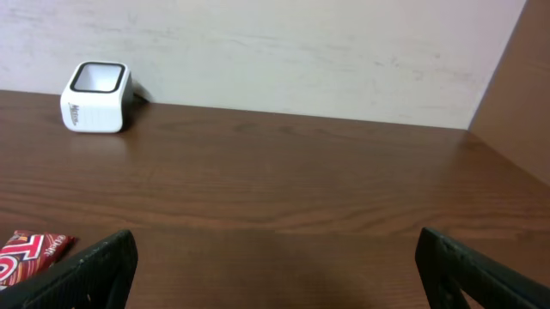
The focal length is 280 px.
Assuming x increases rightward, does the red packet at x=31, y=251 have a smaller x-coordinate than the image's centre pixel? Yes
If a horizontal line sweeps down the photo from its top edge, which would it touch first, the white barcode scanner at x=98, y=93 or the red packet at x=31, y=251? The white barcode scanner
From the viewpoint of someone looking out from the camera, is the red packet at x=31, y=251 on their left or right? Left
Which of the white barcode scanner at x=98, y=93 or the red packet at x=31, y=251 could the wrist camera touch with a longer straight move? The white barcode scanner
